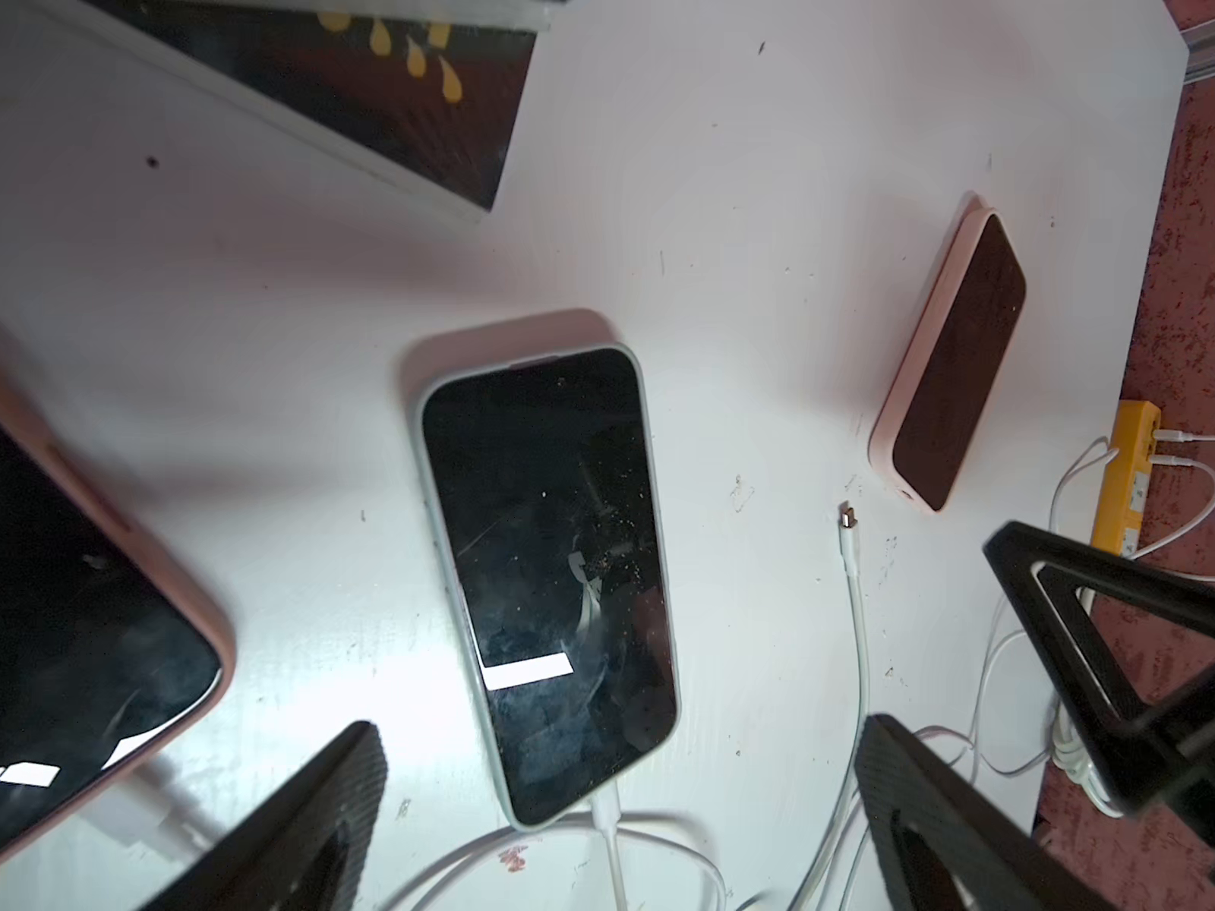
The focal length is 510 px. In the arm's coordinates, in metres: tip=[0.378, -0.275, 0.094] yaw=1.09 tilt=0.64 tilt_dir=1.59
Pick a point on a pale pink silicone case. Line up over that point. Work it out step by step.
Pale pink silicone case: pixel (46, 447)
Where the gripper would land: (490, 593)
Gap right in the image ≈ -0.087 m
Gap up in the image ≈ 0.050 m
Image right, in the arm's axes = (cos(yaw), sin(yaw)) = (cos(1.09), sin(1.09)) = (0.462, 0.887)
Image up, in the arm's axes = (-sin(yaw), cos(yaw)) = (-0.887, 0.462)
Move = gap right * image right + gap up * image up = -0.087 * (0.462, 0.887) + 0.050 * (-0.887, 0.462) = (-0.085, -0.054) m
Target = tip + move = (0.378, -0.275) + (-0.085, -0.054) = (0.293, -0.329) m
Length of the move = sqrt((-0.085)^2 + (-0.054)^2) = 0.101 m
Lined up to begin with (within 0.02 m)? 0.101 >= 0.02, so no
